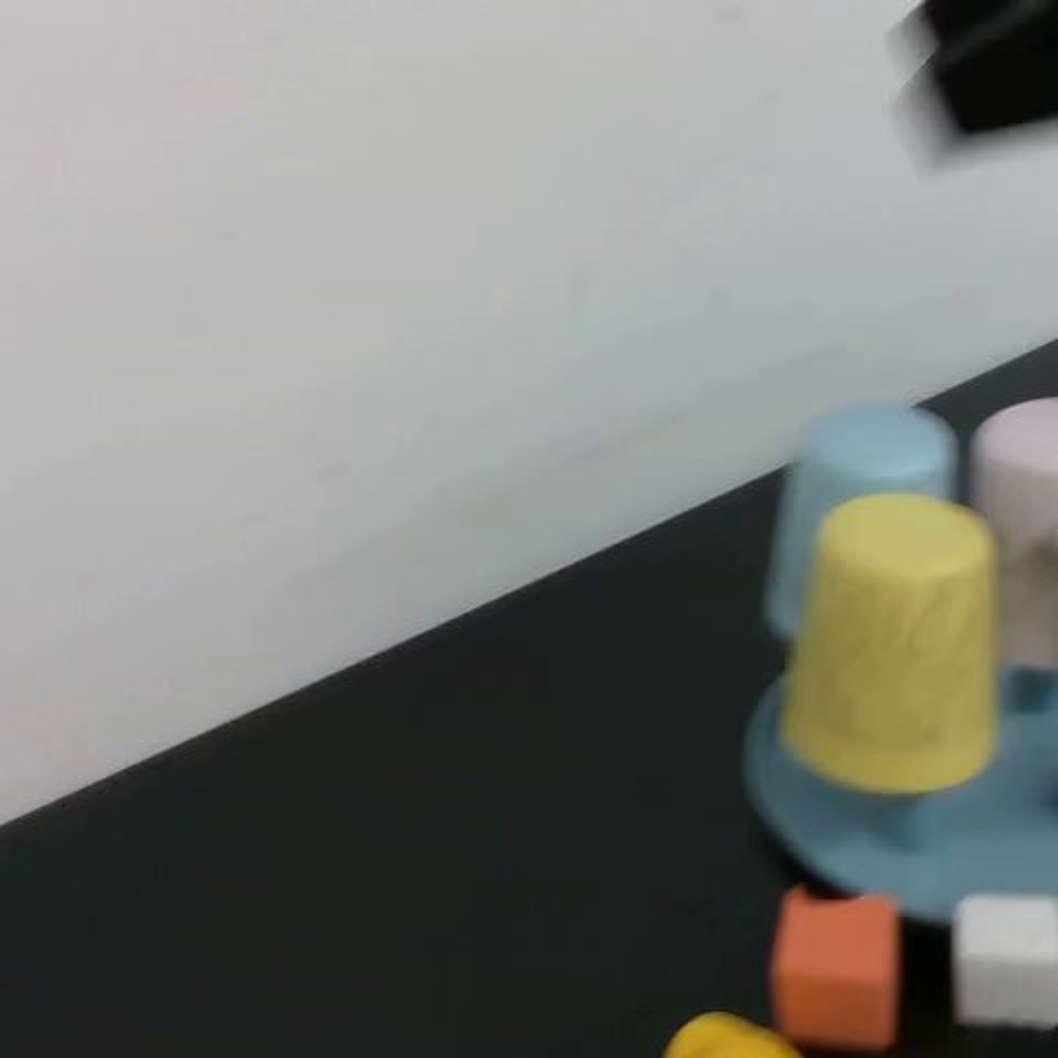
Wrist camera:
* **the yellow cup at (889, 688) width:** 75 millimeters.
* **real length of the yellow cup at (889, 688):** 112 millimeters.
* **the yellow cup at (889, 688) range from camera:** 489 millimeters.
